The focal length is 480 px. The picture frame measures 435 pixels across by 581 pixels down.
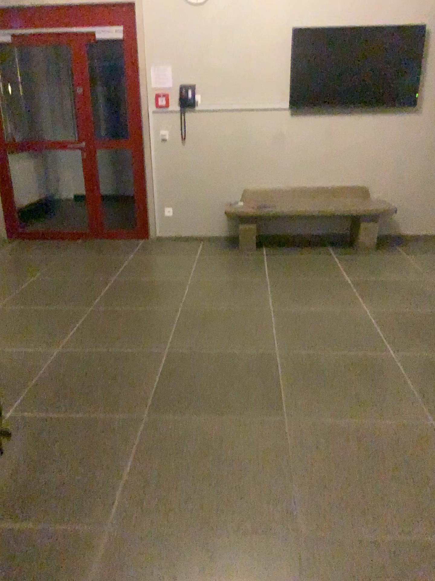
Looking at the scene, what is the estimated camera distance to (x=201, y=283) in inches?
159

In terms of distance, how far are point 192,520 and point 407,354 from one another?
1.72 m

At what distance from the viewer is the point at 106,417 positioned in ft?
7.66

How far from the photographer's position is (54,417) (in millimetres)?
2336

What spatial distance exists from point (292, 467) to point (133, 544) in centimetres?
70

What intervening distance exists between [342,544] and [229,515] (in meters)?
0.40

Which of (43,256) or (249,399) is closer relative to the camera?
(249,399)

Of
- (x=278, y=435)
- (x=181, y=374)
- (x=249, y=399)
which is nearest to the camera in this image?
(x=278, y=435)

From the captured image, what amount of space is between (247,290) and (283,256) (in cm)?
96

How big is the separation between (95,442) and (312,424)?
3.29 ft

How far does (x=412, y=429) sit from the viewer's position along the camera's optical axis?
2219 mm

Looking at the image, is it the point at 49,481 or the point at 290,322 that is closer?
the point at 49,481

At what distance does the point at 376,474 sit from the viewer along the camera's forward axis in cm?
195

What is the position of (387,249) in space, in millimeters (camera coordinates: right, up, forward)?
(1726, 348, 4863)

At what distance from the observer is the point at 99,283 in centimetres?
410

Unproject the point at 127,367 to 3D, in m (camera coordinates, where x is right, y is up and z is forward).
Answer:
(-0.52, -0.48, 2.80)

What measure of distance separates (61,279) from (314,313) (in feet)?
7.26

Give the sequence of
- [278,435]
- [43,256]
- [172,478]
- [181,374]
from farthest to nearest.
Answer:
[43,256], [181,374], [278,435], [172,478]

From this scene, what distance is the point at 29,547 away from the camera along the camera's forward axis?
1.66 meters

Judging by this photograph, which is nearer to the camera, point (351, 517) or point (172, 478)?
point (351, 517)

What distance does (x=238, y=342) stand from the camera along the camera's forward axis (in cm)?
307

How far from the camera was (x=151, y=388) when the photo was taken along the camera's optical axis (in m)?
2.59

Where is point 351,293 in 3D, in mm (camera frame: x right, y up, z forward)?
(1063, -68, 3803)
